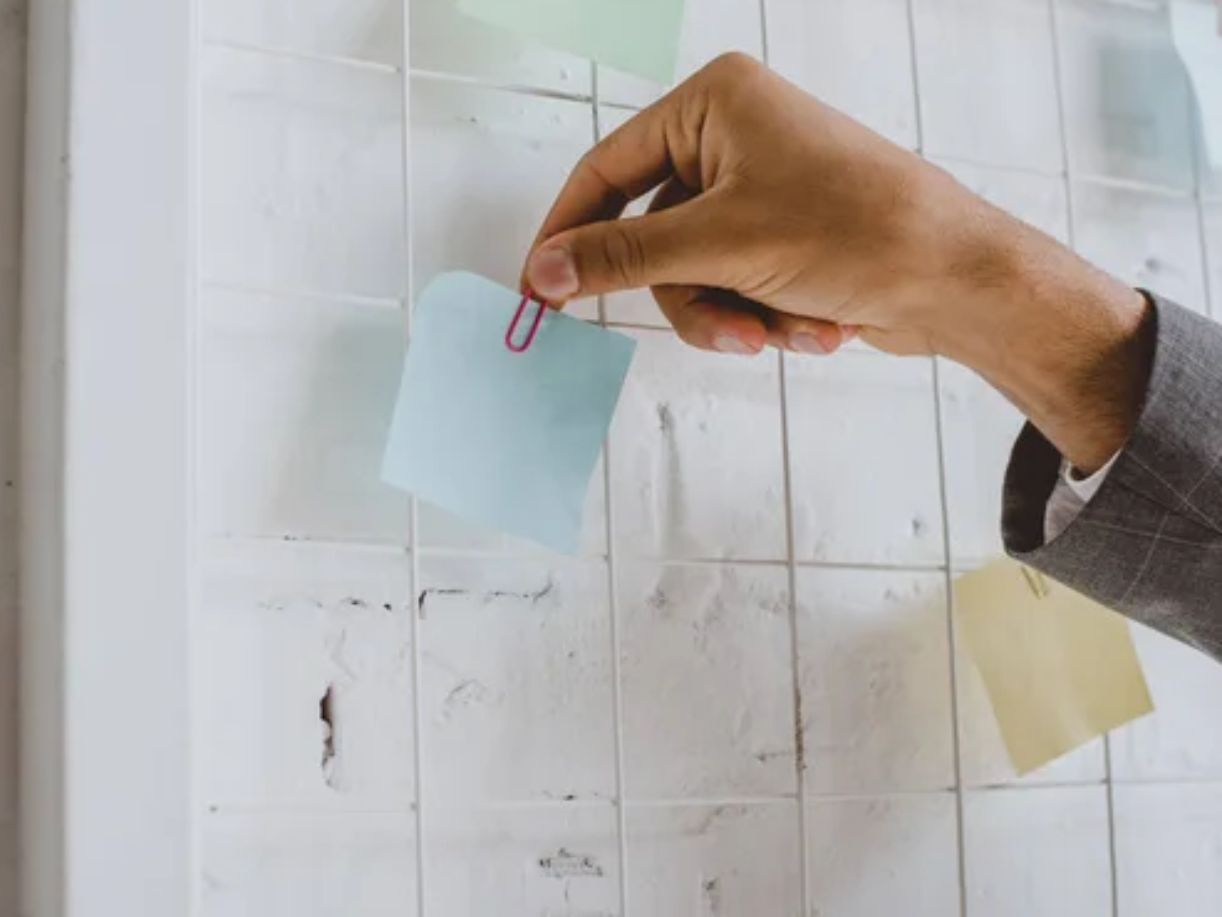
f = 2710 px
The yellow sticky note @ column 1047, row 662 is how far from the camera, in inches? about 41.1 inches
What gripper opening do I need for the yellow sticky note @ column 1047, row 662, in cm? about 7.9 centimeters
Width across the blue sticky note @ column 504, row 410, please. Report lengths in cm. about 8.3 centimeters
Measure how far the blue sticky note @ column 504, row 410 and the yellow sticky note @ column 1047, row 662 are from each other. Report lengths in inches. about 9.9 inches
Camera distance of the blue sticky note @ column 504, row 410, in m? about 0.932 meters
